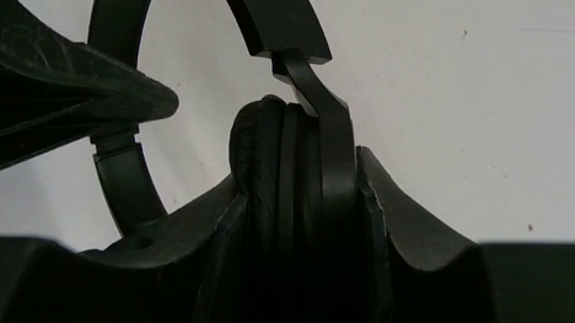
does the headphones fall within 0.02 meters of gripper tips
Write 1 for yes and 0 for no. 0
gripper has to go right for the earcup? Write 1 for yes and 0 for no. 0
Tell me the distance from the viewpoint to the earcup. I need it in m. 0.121
